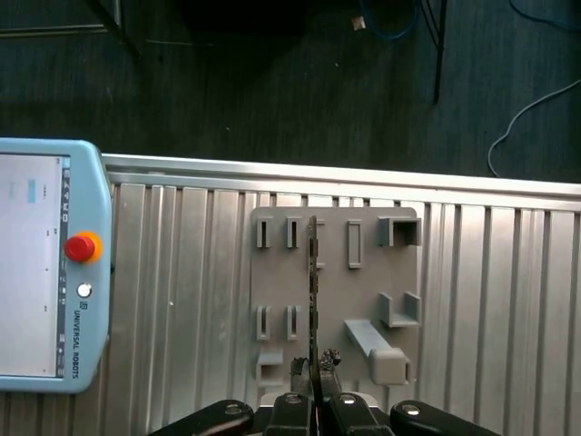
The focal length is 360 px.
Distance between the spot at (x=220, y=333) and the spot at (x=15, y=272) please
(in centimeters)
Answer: 25.0 centimetres.
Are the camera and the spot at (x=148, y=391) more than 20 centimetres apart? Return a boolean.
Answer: True
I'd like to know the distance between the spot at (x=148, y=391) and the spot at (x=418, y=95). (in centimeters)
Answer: 125.2 centimetres.
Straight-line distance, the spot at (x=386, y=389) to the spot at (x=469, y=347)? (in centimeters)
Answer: 12.0 centimetres.
